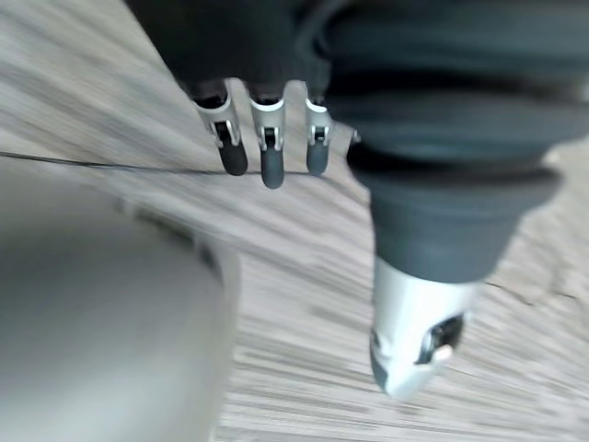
In the actual world, the point at (531, 106) is how far from the point at (369, 122) (cm)? Tell me briefly.
My estimate is 2.9 centimetres.
Let me know the depth of the point at (278, 261). I need it in cm. Tell me briefly.
That's 65.8 centimetres.
Estimate depth: the point at (531, 106). I need it in cm. Tell me briefly.
5.0 centimetres or so.
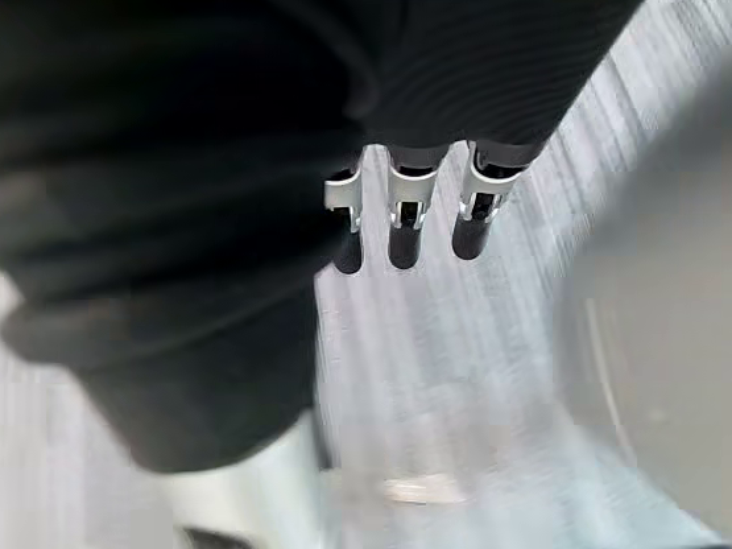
In the actual world, the point at (102, 103) is how far from the point at (314, 527) (cm)? Tell me briefly.
My estimate is 7.1 centimetres.
Let me know the depth of the point at (135, 525). I need it in cm. Tell me briefly.
That's 71.8 centimetres.
Estimate depth: the point at (372, 383). I need it in cm. Tell me briefly.
59.0 centimetres or so.
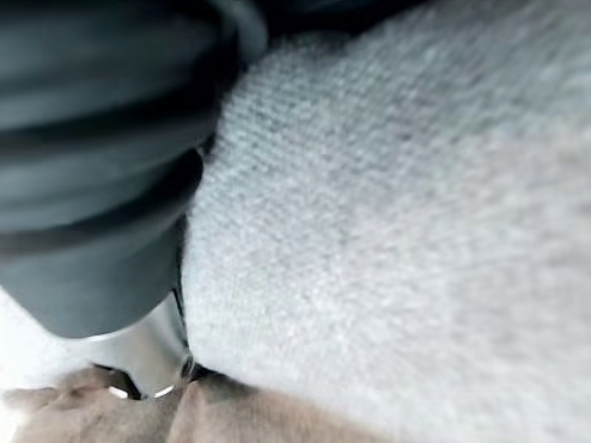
In the actual world, the point at (174, 284) is how far from the point at (565, 104) (cm)? Tell me briefly.
My estimate is 6.4 centimetres.
Let me know the depth of the point at (565, 104). I need it in cm. Tell me briefly.
That's 3.7 centimetres.
Estimate depth: the point at (421, 297). I need it in cm. Tell me briefly.
4.5 centimetres or so.
